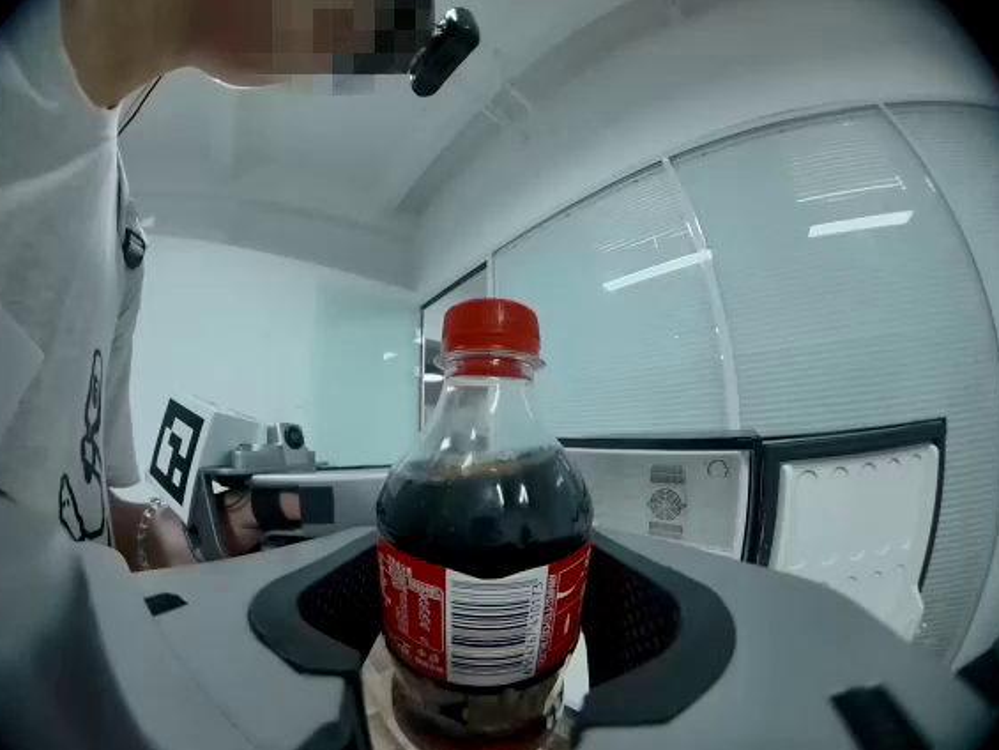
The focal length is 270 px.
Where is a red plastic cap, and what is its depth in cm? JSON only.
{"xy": [492, 324], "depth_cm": 8.3}
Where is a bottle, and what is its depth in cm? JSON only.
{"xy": [485, 512], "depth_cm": 6.7}
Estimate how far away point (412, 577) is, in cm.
6.6
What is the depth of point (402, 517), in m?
0.071
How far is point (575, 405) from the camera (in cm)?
112.1
